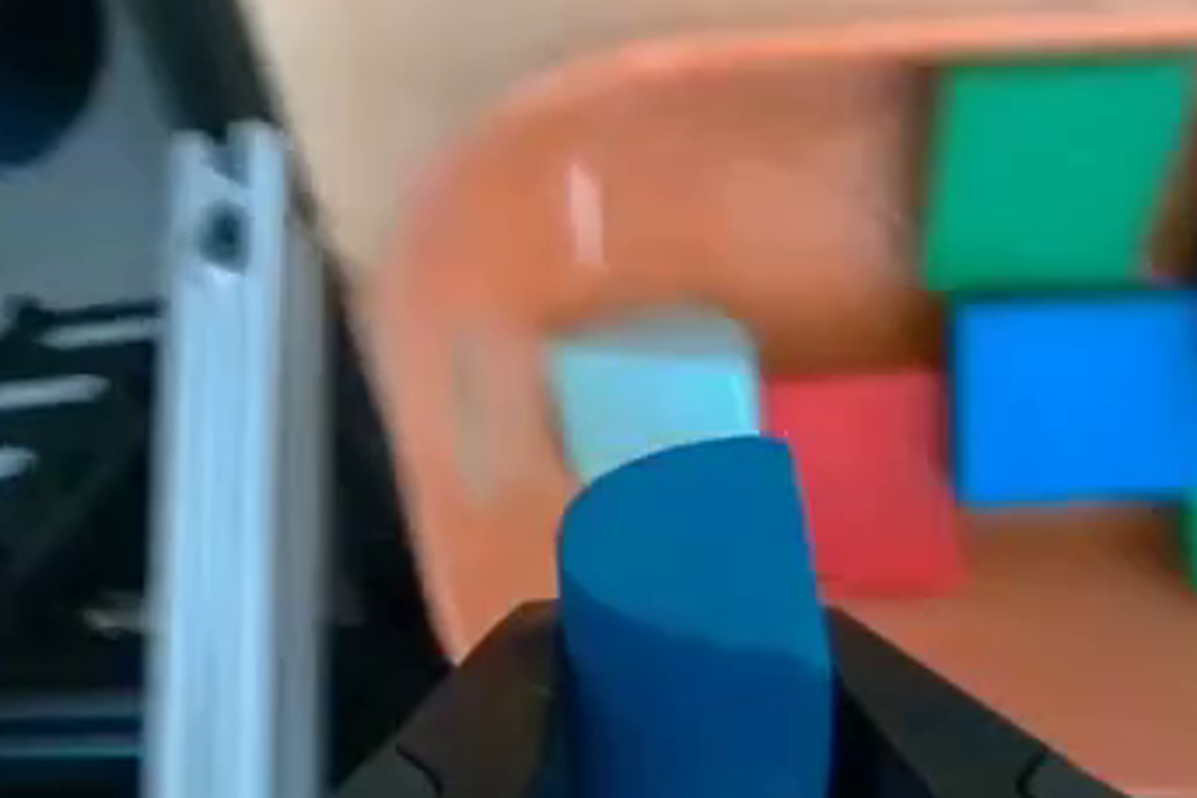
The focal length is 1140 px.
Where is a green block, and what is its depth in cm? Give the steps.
Position in the image: (1058, 131)
Opposite edges: (932, 171), (1167, 171)
Span in the image = 1167 - 932 = 235 px
Real span ≈ 3.0 cm
Depth = focal length × real span / span in the image = 1140 × 3.0 / 235 = 14.6 cm
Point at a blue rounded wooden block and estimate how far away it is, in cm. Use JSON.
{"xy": [684, 554], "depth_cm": 9.1}
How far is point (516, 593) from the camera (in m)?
0.180
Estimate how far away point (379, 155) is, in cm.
19.3
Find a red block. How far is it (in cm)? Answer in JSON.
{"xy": [855, 421], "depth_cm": 18.1}
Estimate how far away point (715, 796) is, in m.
0.084
